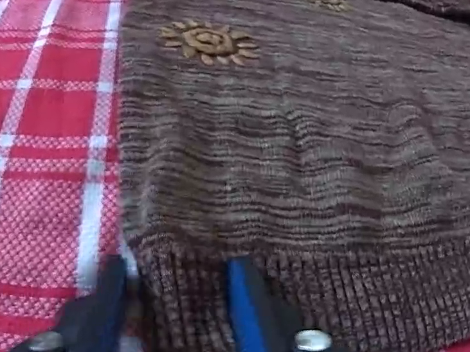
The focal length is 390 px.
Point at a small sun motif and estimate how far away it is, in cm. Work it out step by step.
Location: (218, 44)
Edges: (161, 36), (255, 52)
Apparent size = √((255 − 161)² + (52 − 36)²) = 95 px
Physical size ≈ 5.5 cm
Distance from the camera = focal length × physical size ÷ apparent size = 390 × 5.5 ÷ 95 = 22.6 cm
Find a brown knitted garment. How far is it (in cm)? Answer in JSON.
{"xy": [325, 114], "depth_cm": 18.1}
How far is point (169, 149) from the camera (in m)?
0.15
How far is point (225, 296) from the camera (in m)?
0.12
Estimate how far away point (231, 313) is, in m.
0.11
